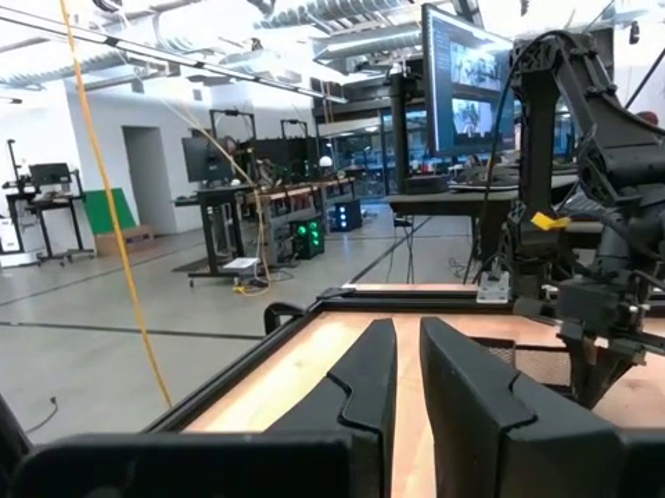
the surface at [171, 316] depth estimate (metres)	3.63
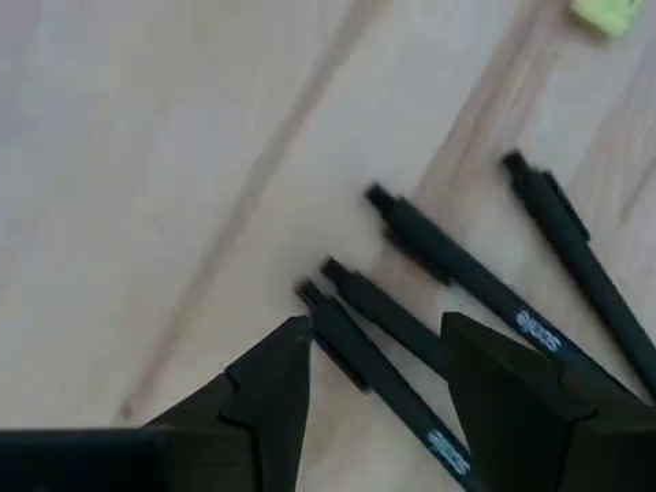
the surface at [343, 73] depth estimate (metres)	0.14
